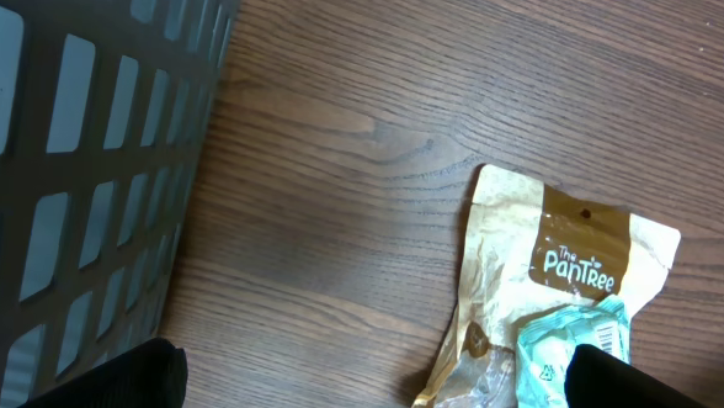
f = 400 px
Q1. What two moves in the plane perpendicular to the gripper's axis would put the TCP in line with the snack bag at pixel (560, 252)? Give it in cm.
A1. 12.0 cm to the right; 5.5 cm down

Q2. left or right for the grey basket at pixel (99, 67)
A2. left

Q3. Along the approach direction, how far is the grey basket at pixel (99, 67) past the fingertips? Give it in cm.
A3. 4.5 cm

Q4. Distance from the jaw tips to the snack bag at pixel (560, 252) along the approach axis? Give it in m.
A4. 0.145 m

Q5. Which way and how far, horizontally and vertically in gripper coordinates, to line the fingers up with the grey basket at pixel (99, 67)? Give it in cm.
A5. 7.3 cm to the left; 6.2 cm up

